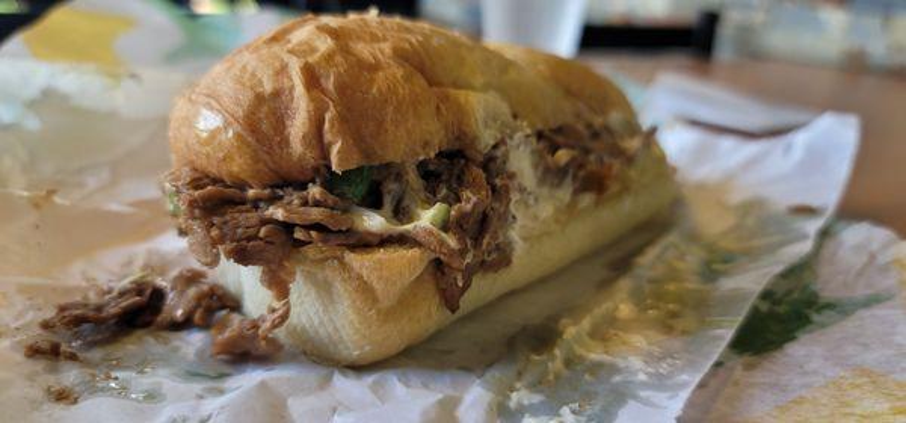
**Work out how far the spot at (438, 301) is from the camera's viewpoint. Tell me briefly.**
Its depth is about 30.5 centimetres.

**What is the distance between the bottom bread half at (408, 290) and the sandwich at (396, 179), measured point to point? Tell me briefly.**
Roughly 2.7 centimetres.

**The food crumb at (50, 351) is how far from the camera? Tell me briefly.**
Its depth is about 28.4 centimetres.

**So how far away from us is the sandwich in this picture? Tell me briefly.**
Roughly 29.8 centimetres from the viewpoint.

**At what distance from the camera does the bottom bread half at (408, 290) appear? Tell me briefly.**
29.7 centimetres or so.

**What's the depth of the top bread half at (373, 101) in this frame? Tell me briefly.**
It's about 29.4 centimetres away.

